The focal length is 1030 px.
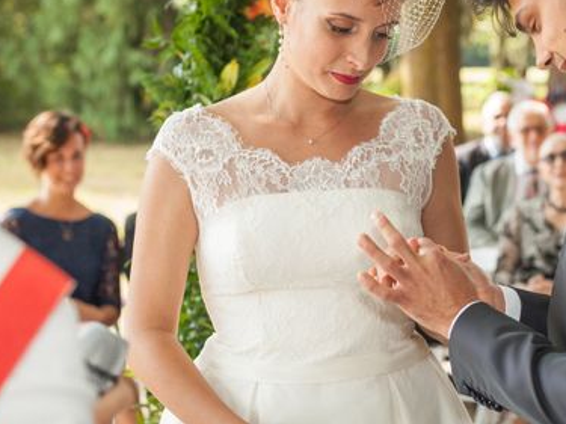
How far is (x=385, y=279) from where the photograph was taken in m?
1.85

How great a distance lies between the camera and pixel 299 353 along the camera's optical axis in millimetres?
2299

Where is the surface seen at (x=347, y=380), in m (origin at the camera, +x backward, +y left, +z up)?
(-2.30, -0.15, -0.38)

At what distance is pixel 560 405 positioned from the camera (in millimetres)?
1556

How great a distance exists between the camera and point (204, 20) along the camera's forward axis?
3.14m

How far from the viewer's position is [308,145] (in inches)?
94.3

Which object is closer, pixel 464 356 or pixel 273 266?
pixel 464 356

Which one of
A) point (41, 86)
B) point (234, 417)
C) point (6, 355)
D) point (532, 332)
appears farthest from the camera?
point (41, 86)

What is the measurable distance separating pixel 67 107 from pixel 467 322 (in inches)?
791

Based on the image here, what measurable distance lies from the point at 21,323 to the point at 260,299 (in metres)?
1.33

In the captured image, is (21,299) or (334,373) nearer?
(21,299)

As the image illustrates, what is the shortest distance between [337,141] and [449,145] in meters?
0.29

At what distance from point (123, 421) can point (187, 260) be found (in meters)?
2.56

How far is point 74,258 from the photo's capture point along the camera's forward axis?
5246 millimetres

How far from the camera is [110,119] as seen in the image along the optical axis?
67.0 ft

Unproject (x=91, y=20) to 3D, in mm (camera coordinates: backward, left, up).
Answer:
(-20342, 3753, 3764)

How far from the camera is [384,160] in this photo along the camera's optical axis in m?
2.39

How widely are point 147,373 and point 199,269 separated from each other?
279 mm

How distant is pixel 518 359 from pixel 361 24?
93cm

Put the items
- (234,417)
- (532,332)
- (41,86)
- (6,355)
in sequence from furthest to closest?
(41,86) > (234,417) > (532,332) > (6,355)

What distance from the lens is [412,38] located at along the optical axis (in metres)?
2.44

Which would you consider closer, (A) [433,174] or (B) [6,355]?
(B) [6,355]

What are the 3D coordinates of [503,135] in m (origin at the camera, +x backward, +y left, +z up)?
(-7.14, -1.55, 0.54)
